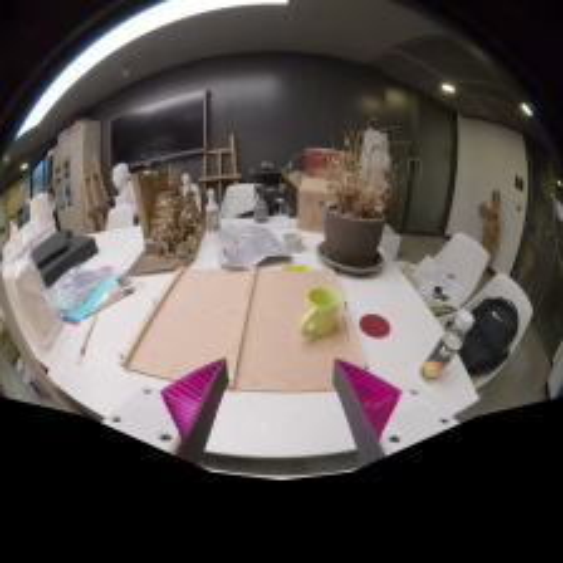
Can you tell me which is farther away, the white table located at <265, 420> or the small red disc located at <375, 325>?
the small red disc
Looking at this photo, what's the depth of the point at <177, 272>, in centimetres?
72.3 cm
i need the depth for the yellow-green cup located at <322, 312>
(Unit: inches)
18.5 in
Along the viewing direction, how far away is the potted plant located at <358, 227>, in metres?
0.674 m
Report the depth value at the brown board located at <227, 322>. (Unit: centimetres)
54.9 cm
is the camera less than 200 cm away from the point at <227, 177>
no
